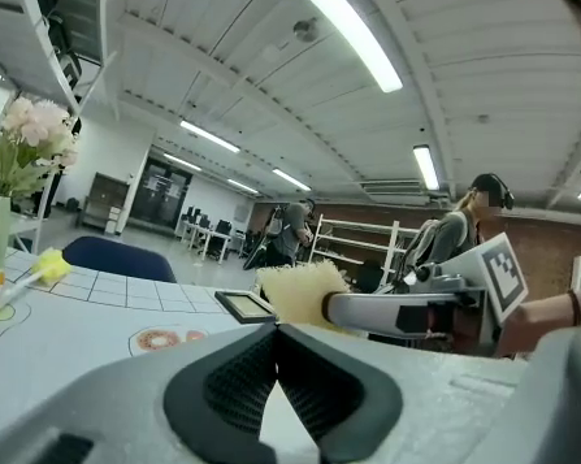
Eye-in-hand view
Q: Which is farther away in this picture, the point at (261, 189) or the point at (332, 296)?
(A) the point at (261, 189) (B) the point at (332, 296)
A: (A) the point at (261, 189)
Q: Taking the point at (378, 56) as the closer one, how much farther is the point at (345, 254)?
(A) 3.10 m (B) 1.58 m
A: (A) 3.10 m
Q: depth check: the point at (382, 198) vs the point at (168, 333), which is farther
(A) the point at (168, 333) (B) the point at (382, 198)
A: (B) the point at (382, 198)
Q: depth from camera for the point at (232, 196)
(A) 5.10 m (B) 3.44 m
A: (A) 5.10 m
